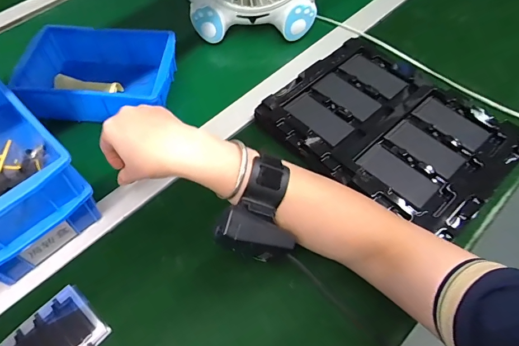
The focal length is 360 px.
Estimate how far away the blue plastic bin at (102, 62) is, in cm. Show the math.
Edges: (14, 71), (173, 79)
Physical size: about 23.2 cm
Size in pixels = sqrt((173 - 14)^2 + (79 - 71)^2) = 159 px
Distance = focal length * physical size / size in pixels = 360 * 23.2 / 159 = 52.5 cm
